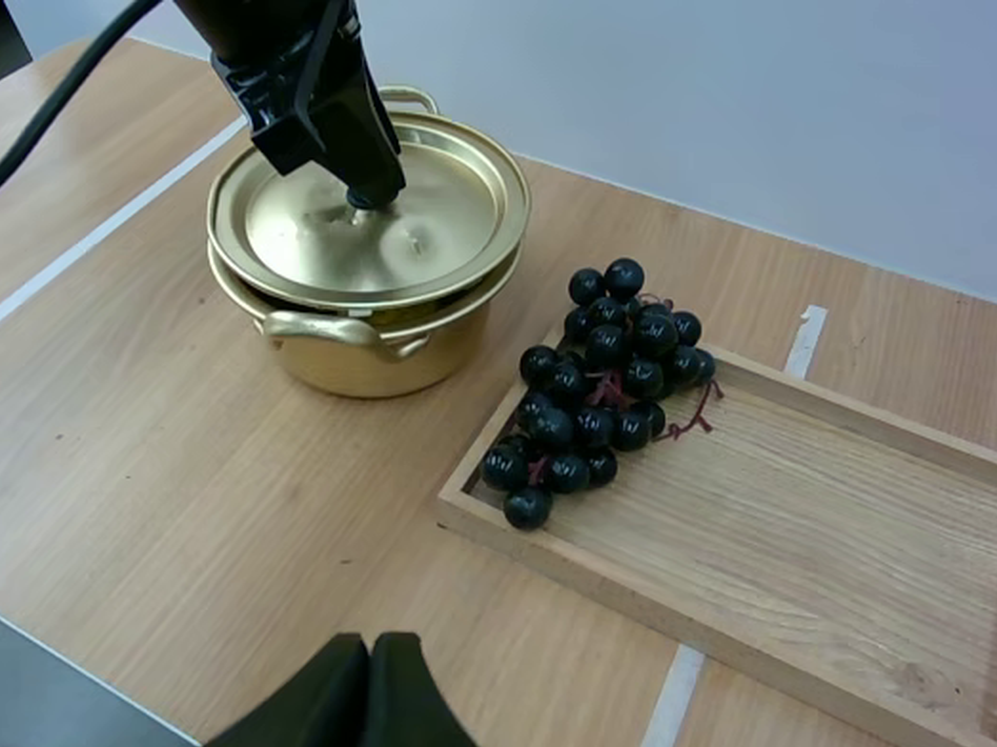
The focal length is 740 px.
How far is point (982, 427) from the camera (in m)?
0.401
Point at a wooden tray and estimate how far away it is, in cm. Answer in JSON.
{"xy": [853, 553], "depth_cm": 34.7}
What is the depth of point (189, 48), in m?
0.632
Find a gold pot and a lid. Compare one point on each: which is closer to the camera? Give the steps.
Gold pot: at (340, 338), depth ~ 32.0 cm
Lid: at (288, 233), depth ~ 37.9 cm
Comparison: 32.0 < 37.9
Closer: gold pot
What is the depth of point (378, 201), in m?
0.377
